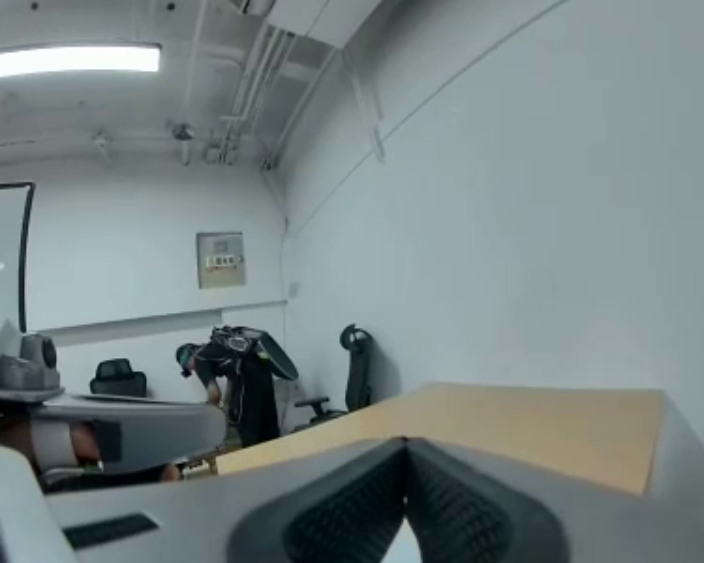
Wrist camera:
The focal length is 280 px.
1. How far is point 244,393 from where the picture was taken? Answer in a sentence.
The range from the camera to point 244,393 is 2233 mm.
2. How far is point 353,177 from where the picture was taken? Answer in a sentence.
The range from the camera to point 353,177 is 1926 mm.
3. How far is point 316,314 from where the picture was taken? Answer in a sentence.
The range from the camera to point 316,314 is 2593 mm.
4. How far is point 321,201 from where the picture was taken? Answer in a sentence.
The range from the camera to point 321,201 is 2359 mm.
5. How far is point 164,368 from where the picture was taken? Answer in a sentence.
The range from the camera to point 164,368 is 2544 mm.
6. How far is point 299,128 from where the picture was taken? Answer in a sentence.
The range from the camera to point 299,128 is 2697 mm.
